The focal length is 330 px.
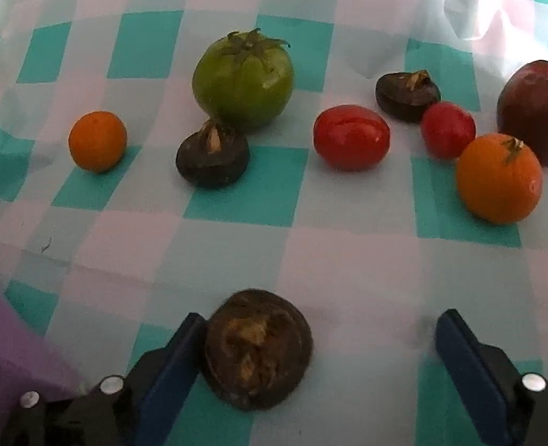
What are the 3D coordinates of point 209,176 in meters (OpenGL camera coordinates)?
(-0.032, 0.023, -0.158)

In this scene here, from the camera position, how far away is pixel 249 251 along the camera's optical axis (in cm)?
14.2

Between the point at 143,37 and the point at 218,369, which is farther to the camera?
the point at 143,37

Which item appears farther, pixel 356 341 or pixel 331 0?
pixel 331 0

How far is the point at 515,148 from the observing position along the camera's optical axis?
0.365 feet

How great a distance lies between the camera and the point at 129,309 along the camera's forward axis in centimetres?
13.3

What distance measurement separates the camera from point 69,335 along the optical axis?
0.127 metres

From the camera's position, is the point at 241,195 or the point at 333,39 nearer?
the point at 241,195

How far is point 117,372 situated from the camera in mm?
115

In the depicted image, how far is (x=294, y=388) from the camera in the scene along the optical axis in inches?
3.91

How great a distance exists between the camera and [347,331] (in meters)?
0.115

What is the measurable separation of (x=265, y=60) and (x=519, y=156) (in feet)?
0.429

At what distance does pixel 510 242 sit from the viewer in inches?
4.92

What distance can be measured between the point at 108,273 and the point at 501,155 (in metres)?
0.188

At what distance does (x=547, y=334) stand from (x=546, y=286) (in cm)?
2.5

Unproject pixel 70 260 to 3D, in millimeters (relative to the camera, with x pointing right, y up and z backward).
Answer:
(-113, -19, -155)

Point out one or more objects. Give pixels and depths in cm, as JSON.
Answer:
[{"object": "table", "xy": [357, 265], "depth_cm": 13.1}, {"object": "dark red apple", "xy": [544, 112], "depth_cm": 12.2}, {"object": "dark brown wrinkled fruit", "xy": [257, 348], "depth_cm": 9.5}]

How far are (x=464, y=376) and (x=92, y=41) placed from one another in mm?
314
